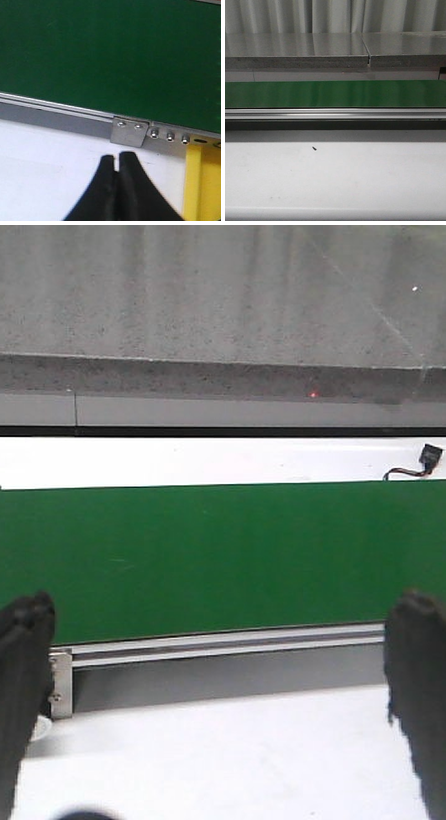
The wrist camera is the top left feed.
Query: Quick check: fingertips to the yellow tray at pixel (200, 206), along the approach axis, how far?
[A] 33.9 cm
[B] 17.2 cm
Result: B
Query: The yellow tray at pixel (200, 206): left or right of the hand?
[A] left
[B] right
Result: B
